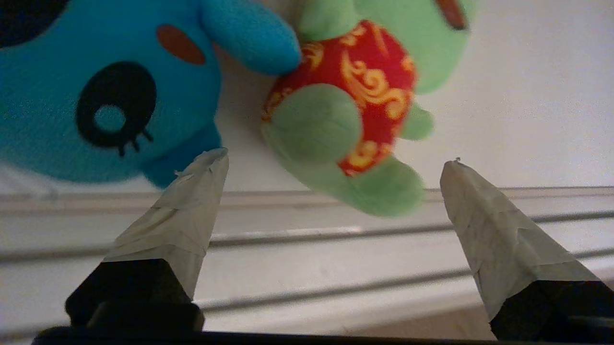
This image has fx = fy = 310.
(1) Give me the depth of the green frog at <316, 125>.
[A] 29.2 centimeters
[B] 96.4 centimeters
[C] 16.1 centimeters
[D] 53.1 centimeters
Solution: C
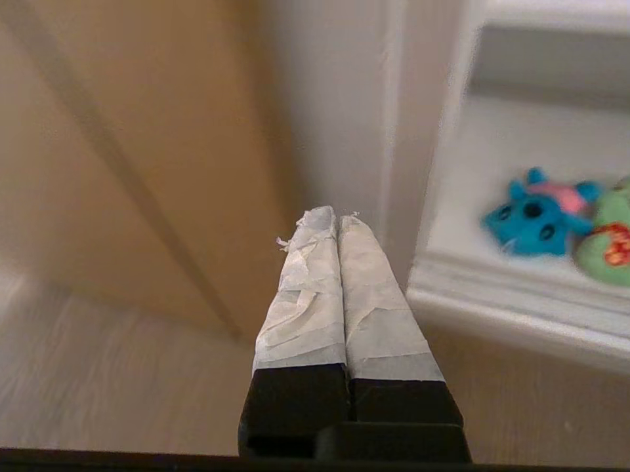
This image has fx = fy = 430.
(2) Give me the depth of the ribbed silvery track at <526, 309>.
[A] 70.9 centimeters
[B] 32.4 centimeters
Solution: A
